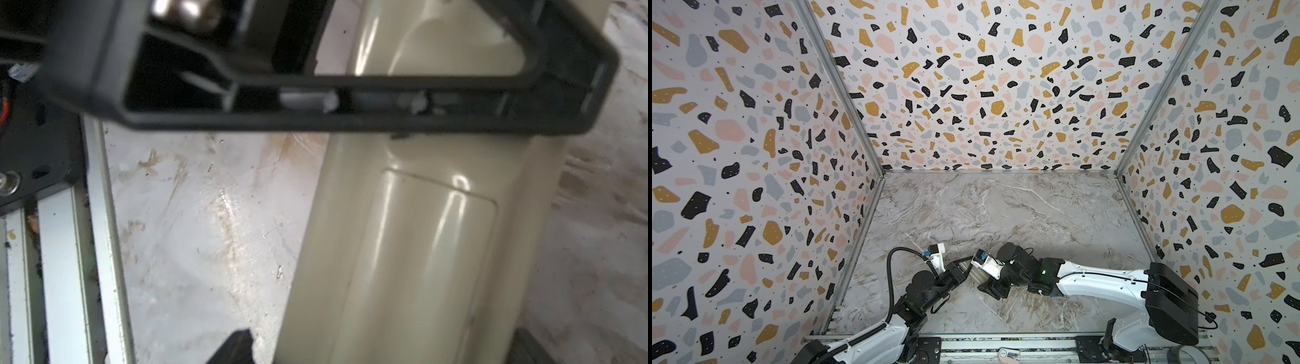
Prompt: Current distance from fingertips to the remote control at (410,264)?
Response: About 0.033 metres from the remote control at (410,264).

